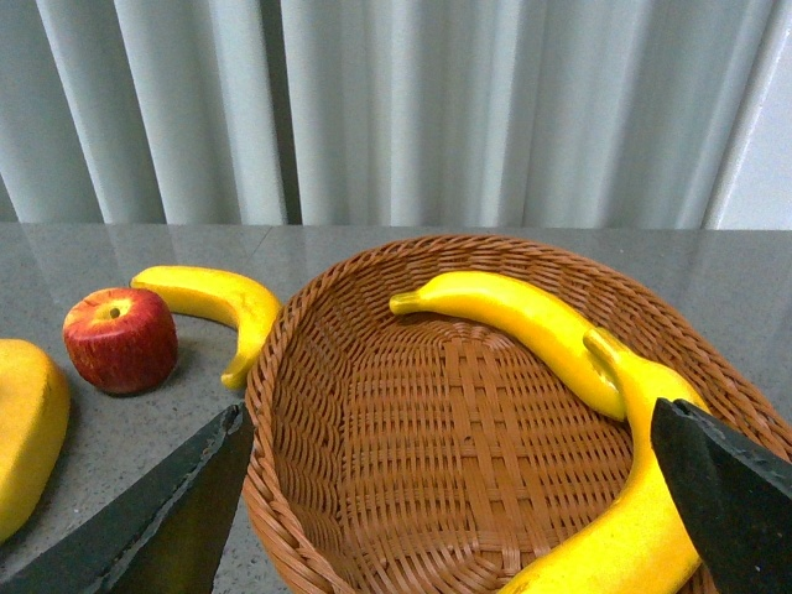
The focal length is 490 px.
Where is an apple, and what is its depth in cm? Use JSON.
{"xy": [119, 331], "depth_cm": 31.7}
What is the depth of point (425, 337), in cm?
38.2
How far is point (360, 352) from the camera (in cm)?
36.3
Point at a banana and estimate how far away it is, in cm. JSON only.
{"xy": [227, 297], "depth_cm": 39.1}
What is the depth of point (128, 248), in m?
0.565
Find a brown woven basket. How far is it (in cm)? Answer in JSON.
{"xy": [425, 458], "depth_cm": 27.9}
